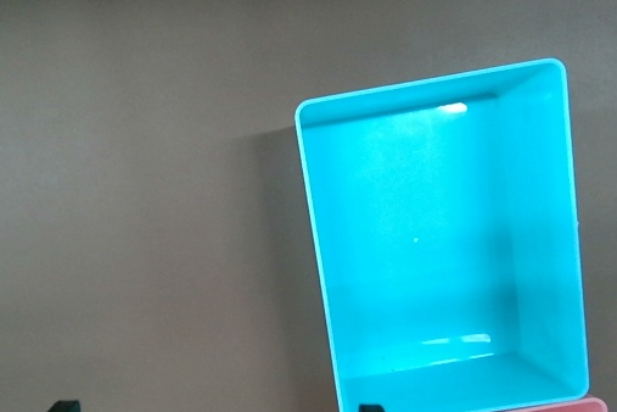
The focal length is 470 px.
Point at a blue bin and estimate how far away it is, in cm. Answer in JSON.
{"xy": [439, 179], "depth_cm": 53.1}
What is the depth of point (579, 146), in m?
0.525
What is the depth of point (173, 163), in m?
0.528
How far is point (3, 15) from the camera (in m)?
0.509
